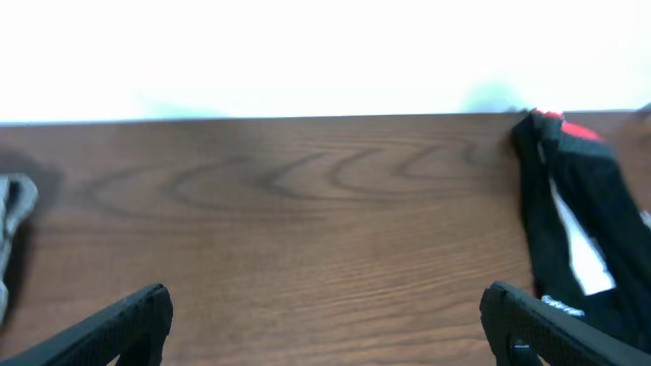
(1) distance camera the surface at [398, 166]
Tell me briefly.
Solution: Maybe 494 mm.
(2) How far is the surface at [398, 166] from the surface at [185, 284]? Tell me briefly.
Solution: Best guess: 322 mm.
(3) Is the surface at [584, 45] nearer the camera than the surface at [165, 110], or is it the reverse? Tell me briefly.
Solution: It's the surface at [165, 110].
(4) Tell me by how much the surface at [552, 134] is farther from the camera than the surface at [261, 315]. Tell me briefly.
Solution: by 187 mm
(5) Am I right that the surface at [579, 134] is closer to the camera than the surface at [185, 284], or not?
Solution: Nope
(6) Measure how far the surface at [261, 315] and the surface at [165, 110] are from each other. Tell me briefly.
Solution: roughly 274 mm
